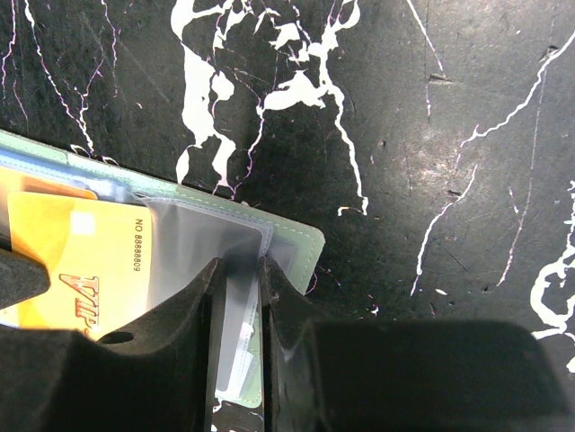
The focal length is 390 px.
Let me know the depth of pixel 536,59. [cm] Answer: about 11.0 cm
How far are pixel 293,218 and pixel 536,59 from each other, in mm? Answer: about 85 mm
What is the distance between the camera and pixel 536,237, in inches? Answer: about 5.3 in
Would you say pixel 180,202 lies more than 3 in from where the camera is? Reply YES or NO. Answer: YES
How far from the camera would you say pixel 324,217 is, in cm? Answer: about 14.1 cm
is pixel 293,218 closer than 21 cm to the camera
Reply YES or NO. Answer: YES
